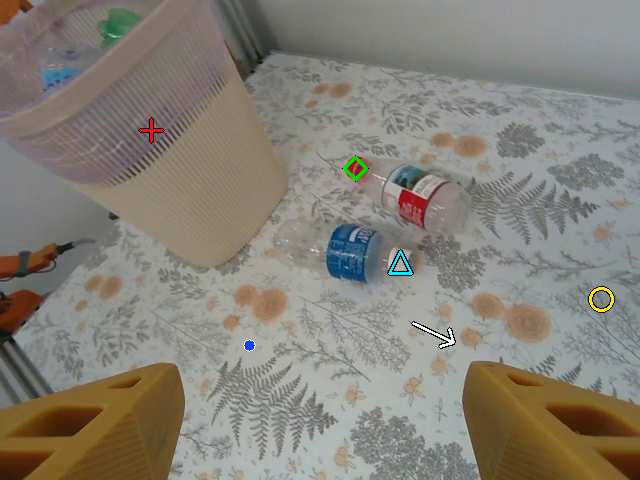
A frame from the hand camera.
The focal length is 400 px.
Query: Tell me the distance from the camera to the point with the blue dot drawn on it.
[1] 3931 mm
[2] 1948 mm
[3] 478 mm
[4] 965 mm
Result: [3] 478 mm
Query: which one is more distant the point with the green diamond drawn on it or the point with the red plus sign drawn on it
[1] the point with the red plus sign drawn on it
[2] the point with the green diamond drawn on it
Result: [2] the point with the green diamond drawn on it
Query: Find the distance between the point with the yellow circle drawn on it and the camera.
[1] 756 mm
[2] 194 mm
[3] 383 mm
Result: [3] 383 mm
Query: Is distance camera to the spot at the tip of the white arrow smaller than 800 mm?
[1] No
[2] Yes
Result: [2] Yes
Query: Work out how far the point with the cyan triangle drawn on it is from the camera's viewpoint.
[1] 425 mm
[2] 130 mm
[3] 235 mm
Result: [1] 425 mm
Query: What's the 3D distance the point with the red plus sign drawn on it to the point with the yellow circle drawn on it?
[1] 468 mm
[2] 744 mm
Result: [1] 468 mm
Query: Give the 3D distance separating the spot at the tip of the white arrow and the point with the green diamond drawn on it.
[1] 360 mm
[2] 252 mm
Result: [2] 252 mm
